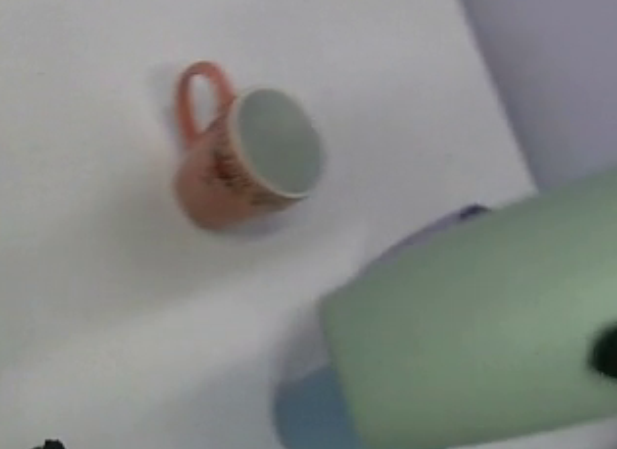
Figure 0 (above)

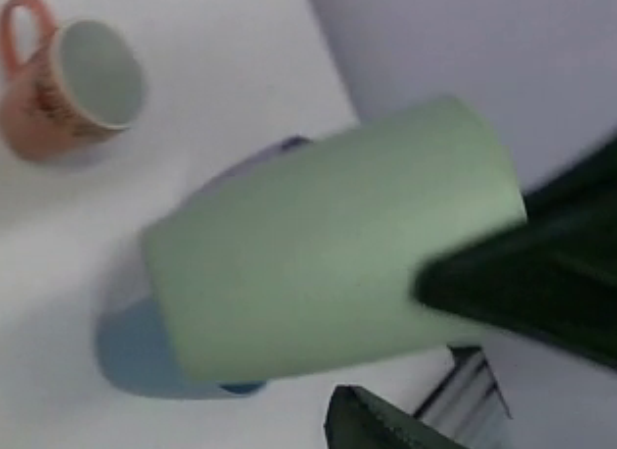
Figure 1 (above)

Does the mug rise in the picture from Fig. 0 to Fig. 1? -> yes
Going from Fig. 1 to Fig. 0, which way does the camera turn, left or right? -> left
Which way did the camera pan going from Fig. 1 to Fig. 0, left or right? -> left
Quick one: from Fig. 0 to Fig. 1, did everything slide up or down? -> up
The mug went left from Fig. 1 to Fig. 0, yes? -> no
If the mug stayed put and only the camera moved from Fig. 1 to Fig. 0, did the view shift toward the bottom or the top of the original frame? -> the top
